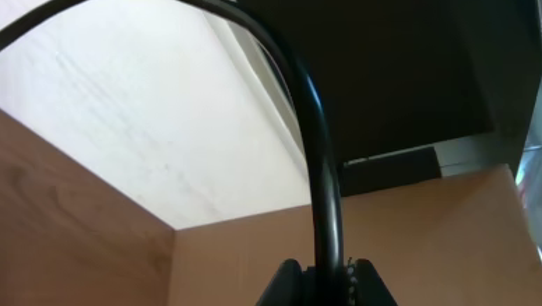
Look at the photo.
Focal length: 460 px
**Which one's further back, the surface at x=102, y=133 or the surface at x=249, y=204?**
surface at x=249, y=204

**Where along the depth axis is the surface at x=475, y=213, counting from the camera? Report lengths in centimeters. Digits only.**
86.7

**Tell me how far it is between the surface at x=475, y=213 and the surface at x=88, y=153. Report lengths in centimeters. Digits only.**
72.6

**How far is the surface at x=249, y=204 located from the surface at x=92, y=249? Report lengths in centimeters. Digits only.**
32.1

**Please estimate how far the surface at x=76, y=179 lies from the surface at x=370, y=250. Report lengths in centimeters. Digits only.**
56.5

**From the camera's point of view, is the surface at x=88, y=153 more than 30 cm away? Answer yes or no.**
yes

**What's the range from the camera to the surface at x=92, y=249? Report lengths in centimeters. Digits only.**
84.6

**How far back from the lens is the surface at x=370, y=250? Report lengths in centimeters. Digits only.**
91.9

